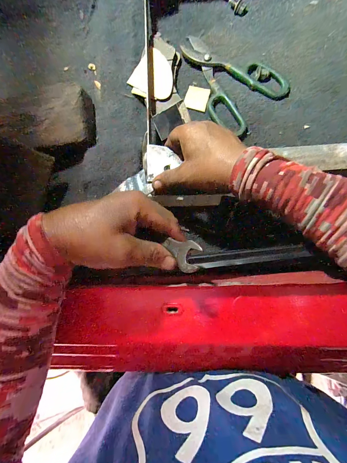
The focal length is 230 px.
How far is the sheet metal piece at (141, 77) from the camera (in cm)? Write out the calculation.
Opposite edges: (163, 54), (138, 95)
Real span ≈ 7.9 cm
Span in pixels = √((163 − 138)² + (95 − 54)²) = 48 px
Distance from the camera = focal length × real span ÷ span in pixels = 230 × 7.9 ÷ 48 = 37.9 cm
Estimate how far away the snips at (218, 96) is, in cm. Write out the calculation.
Opposite edges: (187, 37), (284, 98)
Real span ≈ 19.7 cm
Span in pixels = √((284 − 187)² + (98 − 37)²) = 115 px
Distance from the camera = focal length × real span ÷ span in pixels = 230 × 19.7 ÷ 115 = 39.4 cm
